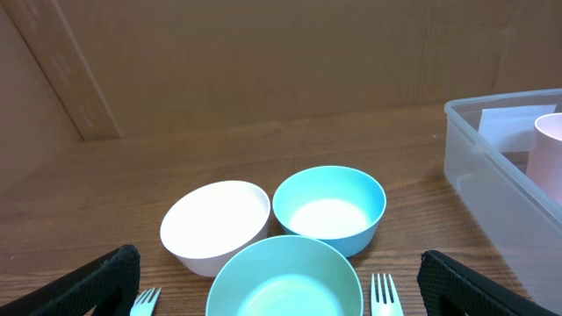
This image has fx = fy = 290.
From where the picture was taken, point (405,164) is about 0.417 meters away.
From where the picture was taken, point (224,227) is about 0.355 meters away.
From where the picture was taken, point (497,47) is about 0.520 meters away.
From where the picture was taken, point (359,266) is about 0.283 meters away.
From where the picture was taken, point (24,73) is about 0.554 meters away.
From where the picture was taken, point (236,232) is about 0.346 meters away.
